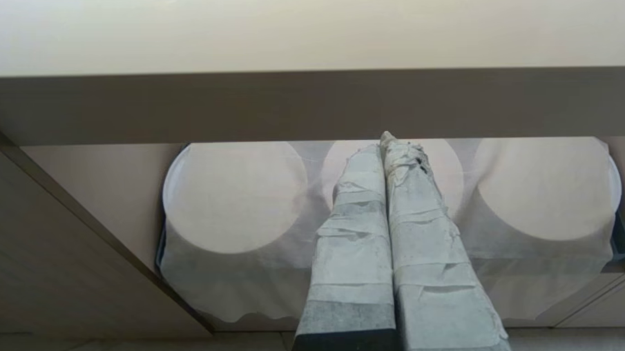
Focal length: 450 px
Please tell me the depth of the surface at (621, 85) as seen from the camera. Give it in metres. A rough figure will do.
0.33 metres
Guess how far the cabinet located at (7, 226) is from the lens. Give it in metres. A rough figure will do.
0.57 metres
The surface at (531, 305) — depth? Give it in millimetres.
814 millimetres
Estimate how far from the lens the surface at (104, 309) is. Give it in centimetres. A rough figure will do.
89 centimetres
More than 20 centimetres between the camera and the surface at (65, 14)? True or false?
True
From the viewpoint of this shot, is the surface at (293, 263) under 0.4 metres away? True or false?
False
